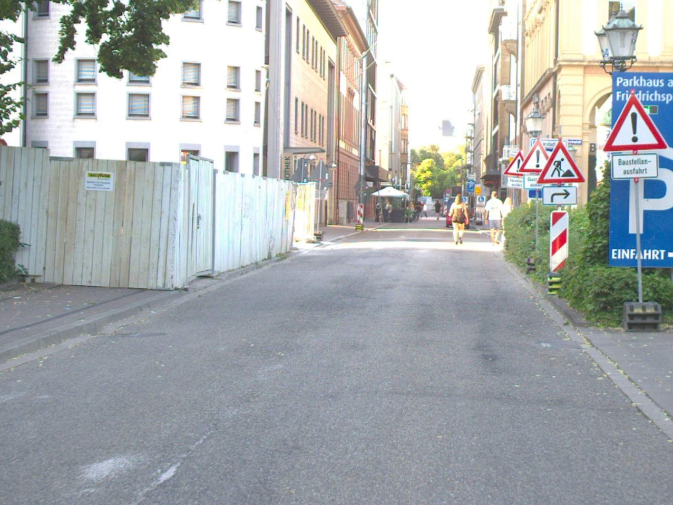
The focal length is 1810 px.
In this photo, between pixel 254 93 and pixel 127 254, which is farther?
pixel 254 93

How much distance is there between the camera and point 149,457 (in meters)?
10.9

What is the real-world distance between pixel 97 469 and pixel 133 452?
2.73 ft

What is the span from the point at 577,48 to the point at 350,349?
2312 inches

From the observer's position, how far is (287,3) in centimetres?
7355

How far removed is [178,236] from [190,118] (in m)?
37.7

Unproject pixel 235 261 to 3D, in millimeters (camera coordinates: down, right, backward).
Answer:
(168, -1965, -35398)

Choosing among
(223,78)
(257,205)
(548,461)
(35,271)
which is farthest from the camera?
(223,78)

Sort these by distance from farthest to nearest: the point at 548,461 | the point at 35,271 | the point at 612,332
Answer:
the point at 35,271
the point at 612,332
the point at 548,461

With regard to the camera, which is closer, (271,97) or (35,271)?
(35,271)

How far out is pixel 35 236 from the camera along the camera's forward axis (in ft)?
92.7

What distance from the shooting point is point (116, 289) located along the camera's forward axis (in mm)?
28079

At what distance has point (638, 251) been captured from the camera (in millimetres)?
23729

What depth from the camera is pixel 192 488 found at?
32.1 feet

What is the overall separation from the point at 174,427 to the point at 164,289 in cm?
1611

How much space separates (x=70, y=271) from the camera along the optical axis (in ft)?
94.5

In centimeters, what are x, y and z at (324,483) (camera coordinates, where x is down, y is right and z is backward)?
(128, -6, -1012)

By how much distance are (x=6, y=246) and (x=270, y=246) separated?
1539 cm

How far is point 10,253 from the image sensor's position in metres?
26.6

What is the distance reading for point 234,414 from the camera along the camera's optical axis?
521 inches

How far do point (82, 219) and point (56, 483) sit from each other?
19095mm

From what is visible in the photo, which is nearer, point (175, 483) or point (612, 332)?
point (175, 483)

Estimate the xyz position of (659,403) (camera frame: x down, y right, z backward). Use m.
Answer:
(1.24, 2.65, -14.80)
